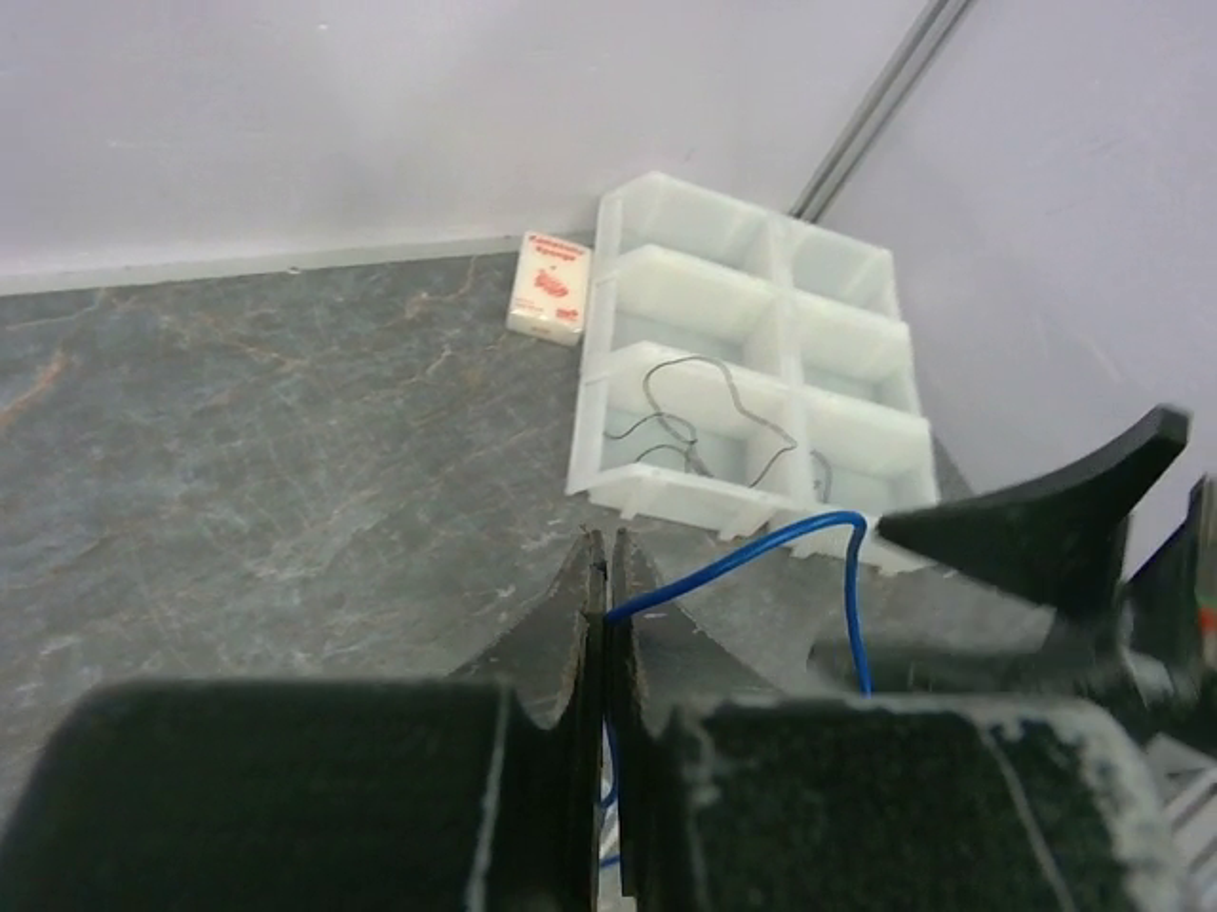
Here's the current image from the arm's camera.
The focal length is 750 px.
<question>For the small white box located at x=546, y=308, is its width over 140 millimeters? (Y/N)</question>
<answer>N</answer>
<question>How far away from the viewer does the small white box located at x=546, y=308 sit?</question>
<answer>676 millimeters or so.</answer>
